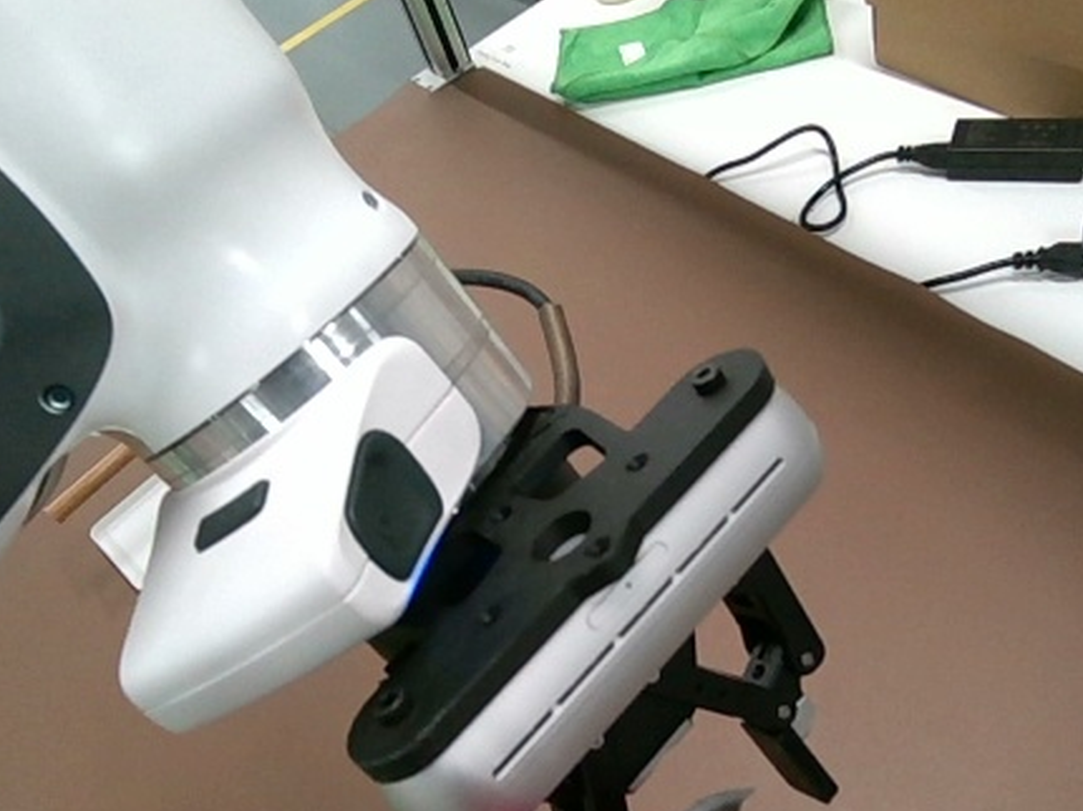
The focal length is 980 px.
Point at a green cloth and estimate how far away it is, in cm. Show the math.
Location: (764, 21)
Endpoints: (558, 69), (824, 3)
Apparent size = sqrt((824 - 558)**2 + (69 - 3)**2) = 274 px
True size ~ 28.6 cm
Depth = focal length * true size / apparent size = 980 * 28.6 / 274 = 102.3 cm
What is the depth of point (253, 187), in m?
0.186
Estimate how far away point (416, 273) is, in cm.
20.9
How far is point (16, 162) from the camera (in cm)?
16.7
